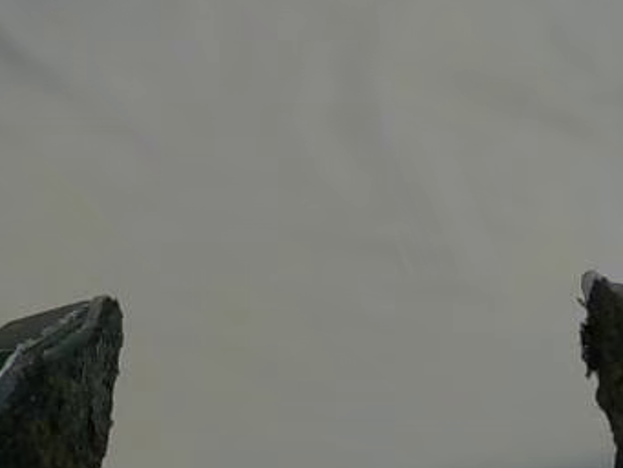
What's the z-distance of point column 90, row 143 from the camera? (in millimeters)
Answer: It's roughly 458 mm from the lens.
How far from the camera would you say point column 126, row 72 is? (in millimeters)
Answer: 495 mm.
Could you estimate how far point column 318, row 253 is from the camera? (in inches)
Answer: Depth: 17.1 in.
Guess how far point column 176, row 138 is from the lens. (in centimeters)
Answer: 46.8 cm.
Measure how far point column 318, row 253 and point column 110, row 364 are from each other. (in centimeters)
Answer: Somewhere around 33.2 cm.
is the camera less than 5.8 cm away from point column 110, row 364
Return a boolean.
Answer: False
